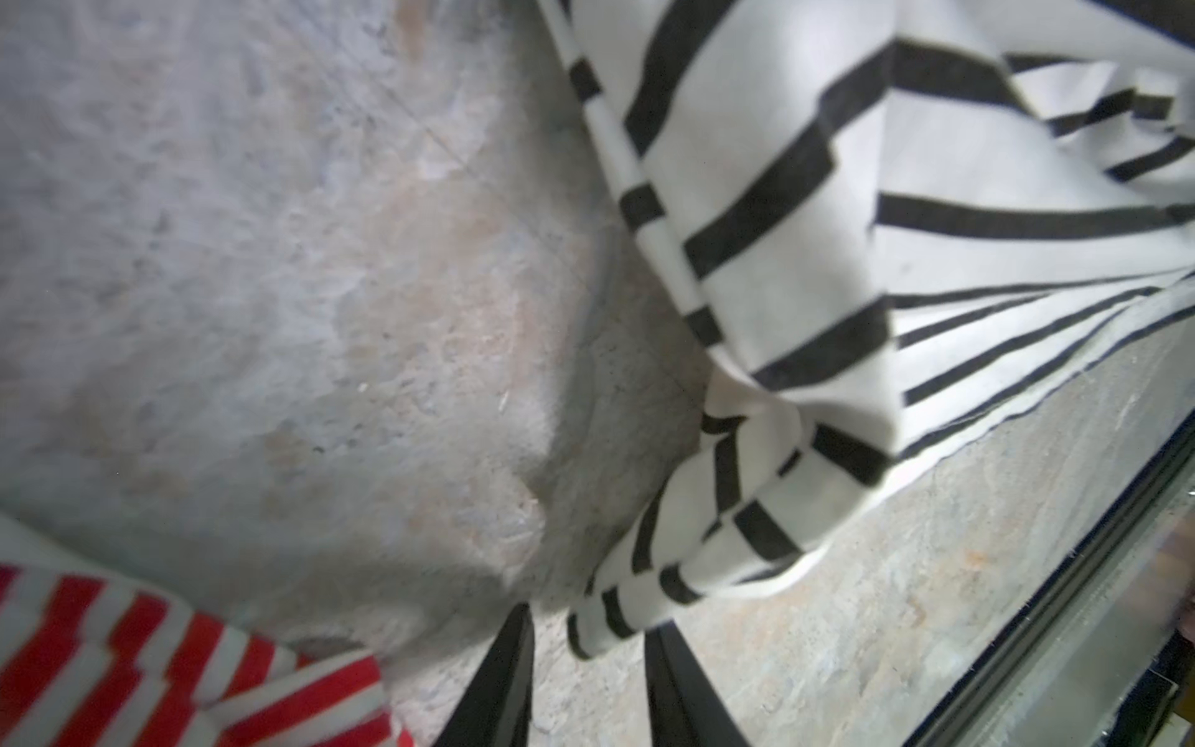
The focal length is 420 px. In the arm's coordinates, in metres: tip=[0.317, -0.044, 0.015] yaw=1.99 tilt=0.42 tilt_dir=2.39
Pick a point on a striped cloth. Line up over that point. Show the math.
Striped cloth: pixel (902, 182)
Going straight down, the gripper lands at: (586, 625)
Error right in the image ~ 0.032 m
Error up in the image ~ 0.084 m
Image right, in the arm's axes = (cos(yaw), sin(yaw)) = (cos(1.99), sin(1.99)) = (-0.407, 0.913)
Image up, in the arm's axes = (-sin(yaw), cos(yaw)) = (-0.913, -0.407)
Move = error right * image right + error up * image up = 0.032 * (-0.407, 0.913) + 0.084 * (-0.913, -0.407) = (-0.090, -0.005) m
New position = tip + move = (0.317, -0.044) + (-0.090, -0.005) = (0.227, -0.049) m
Distance to move = sqrt((-0.090)**2 + (-0.005)**2) = 0.090 m
Already lined up (within 0.02 m)? 0.090 >= 0.02, so no
